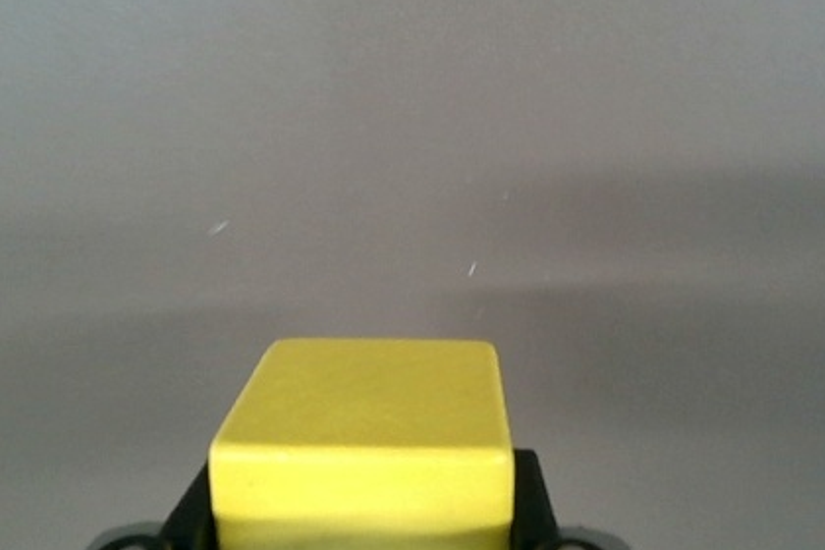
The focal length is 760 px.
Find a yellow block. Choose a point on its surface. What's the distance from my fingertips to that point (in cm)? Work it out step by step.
Where the fingertips would meet: at (379, 491), depth ≈ 16.4 cm
Yellow block: at (360, 452), depth ≈ 12.3 cm
Ahead = object depth - fingertip depth = 12.3 - 16.4 = -4.1 cm
Right of the fingertips ≈ 0.0 cm
Down from the fingertips ≈ -2.1 cm
Straight-line distance = √(ahead² + right² + down²) = √((-4.1)² + 0.0² + (-2.1)²) = 4.6 cm
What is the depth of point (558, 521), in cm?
31.3
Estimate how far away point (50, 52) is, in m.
0.281
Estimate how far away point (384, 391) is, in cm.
14.4
